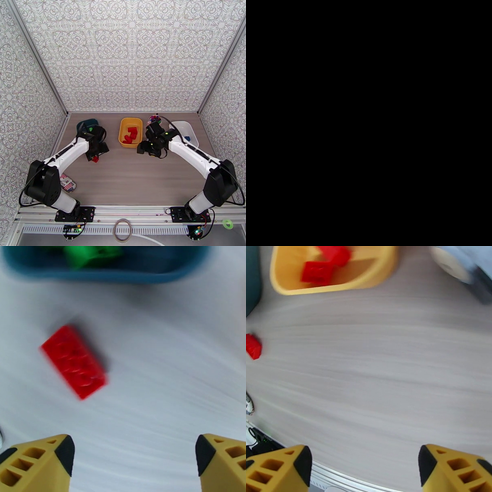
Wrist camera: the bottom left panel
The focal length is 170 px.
The axial distance from the jaws to the red brick at x=73, y=361 is 7.0 centimeters.
Seen from the wrist camera, the red brick at x=73, y=361 is offset from the fingertips by 5.1 centimeters to the left.
To be aimed dead at the red brick at x=73, y=361, I should move in my camera view up.
